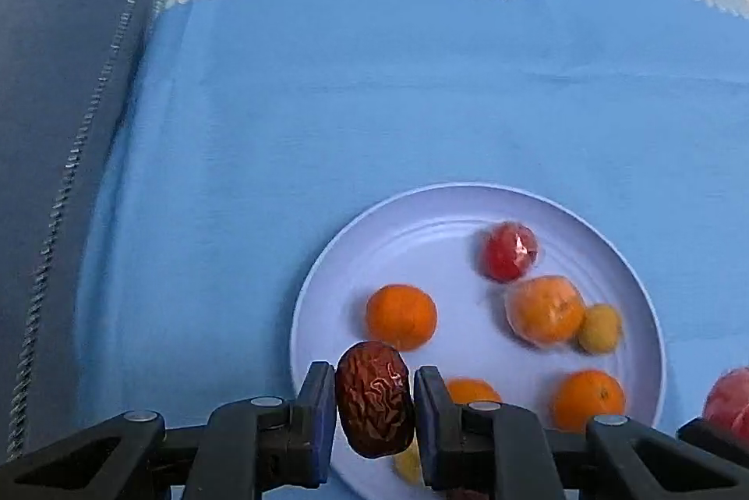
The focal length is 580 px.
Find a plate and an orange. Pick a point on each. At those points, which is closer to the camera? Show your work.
Plate: at (422, 239), depth: about 33.3 cm
Orange: at (400, 316), depth: about 28.2 cm
Depths: 28.2 < 33.3
Closer to the camera: orange
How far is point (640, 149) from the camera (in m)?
0.39
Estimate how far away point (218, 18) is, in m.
0.45
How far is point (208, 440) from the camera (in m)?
0.09
